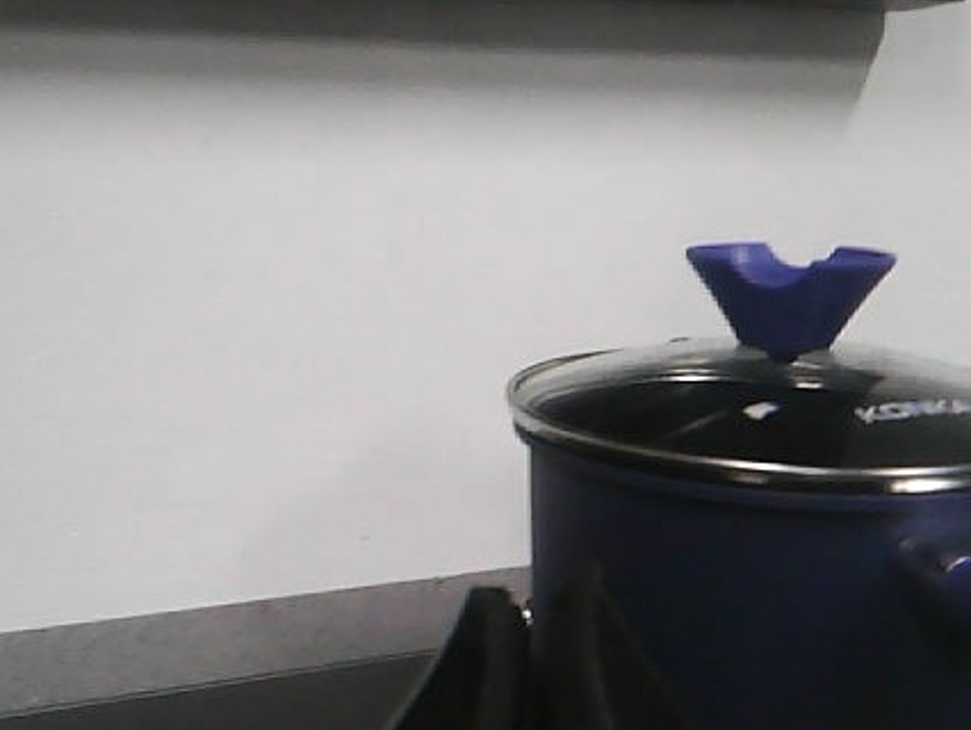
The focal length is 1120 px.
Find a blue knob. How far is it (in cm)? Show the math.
Pixel: (787, 290)
Edge pixels: (786, 362), (790, 264)
Size in pixels = sqrt((790 - 786)^2 + (362 - 264)^2) = 98 px
True size ≈ 2.9 cm
Distance from the camera = focal length * true size / size in pixels = 1120 * 2.9 / 98 = 33.1 cm
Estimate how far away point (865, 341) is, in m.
0.659
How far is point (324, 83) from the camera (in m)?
0.536
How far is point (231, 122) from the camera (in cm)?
52.4
